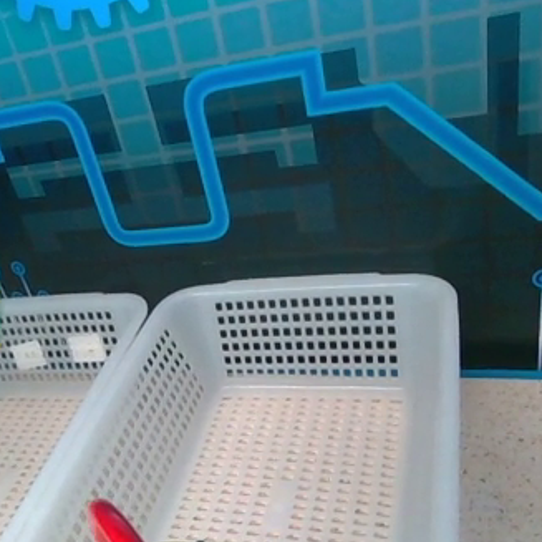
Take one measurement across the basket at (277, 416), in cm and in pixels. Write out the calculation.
Real size ≈ 26.7 cm
Opposite edges: (76, 434), (458, 454)
Size in pixels = √((458 - 76)² + (454 - 434)²) = 383 px
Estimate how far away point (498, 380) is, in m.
0.568
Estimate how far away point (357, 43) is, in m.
0.469
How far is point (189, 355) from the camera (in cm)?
62.2
